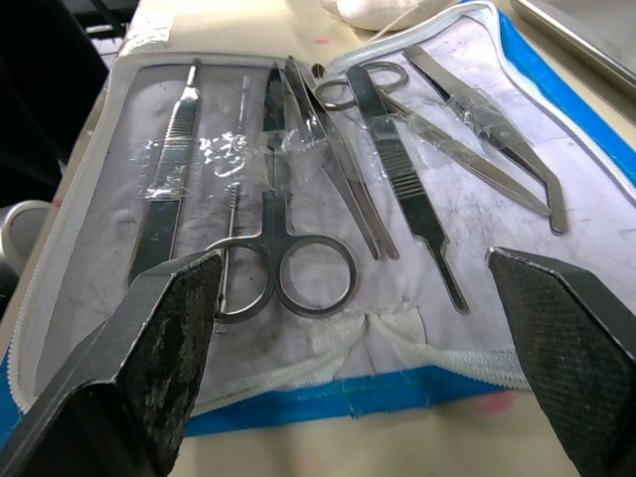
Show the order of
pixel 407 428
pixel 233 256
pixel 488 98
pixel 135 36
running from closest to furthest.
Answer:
pixel 407 428 → pixel 233 256 → pixel 488 98 → pixel 135 36

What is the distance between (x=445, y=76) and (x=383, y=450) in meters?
0.150

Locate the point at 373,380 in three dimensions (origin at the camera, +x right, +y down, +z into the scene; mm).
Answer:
(14, 35, 94)

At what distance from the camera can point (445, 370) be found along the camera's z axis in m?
0.093

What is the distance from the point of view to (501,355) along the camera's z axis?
8.8 cm

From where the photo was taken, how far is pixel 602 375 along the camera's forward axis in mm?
61

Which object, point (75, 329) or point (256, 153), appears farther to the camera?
point (256, 153)

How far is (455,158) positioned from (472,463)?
93 mm

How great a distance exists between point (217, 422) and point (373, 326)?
0.144 ft

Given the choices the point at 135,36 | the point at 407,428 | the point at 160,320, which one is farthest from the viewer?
the point at 135,36

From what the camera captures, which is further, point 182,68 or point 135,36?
point 135,36

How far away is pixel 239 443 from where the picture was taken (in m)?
0.088

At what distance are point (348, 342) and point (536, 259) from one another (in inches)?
1.87

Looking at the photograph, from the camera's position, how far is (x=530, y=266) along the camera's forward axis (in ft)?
0.275

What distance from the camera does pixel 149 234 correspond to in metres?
0.117

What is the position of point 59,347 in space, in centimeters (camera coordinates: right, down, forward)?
(-6.2, 2.7, 9.4)

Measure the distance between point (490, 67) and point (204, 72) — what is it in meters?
0.130

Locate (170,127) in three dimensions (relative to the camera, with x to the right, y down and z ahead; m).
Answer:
(-0.056, -0.042, 0.150)

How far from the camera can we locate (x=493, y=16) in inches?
7.86

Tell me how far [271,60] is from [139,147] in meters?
0.077

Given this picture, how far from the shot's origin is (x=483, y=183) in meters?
0.126

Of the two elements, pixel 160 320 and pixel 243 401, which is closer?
pixel 160 320

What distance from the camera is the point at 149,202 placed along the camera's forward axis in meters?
0.126
